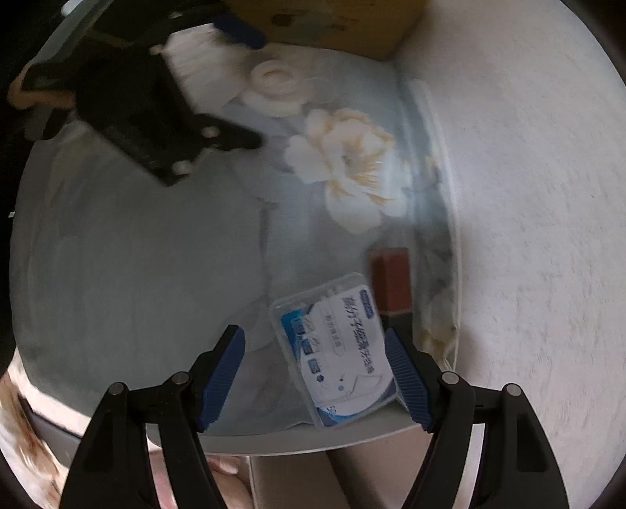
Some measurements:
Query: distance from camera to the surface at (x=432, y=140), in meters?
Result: 0.150 m.
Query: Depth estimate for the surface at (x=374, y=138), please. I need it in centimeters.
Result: 16.5 cm.
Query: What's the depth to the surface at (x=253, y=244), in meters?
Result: 0.155 m.
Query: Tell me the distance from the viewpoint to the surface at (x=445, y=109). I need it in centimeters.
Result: 13.1 cm.
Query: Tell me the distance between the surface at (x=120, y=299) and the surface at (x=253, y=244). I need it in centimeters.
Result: 11.7 cm.
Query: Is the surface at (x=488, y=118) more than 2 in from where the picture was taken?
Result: Yes.
